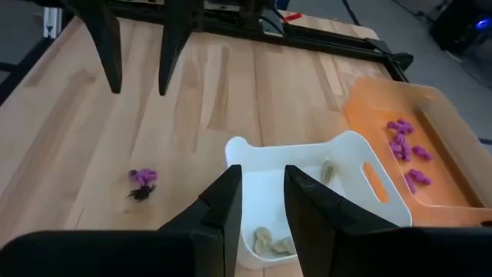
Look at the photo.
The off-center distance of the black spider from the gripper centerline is 138 mm to the left.
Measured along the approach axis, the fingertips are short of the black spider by 167 mm.
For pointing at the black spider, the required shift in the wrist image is down.
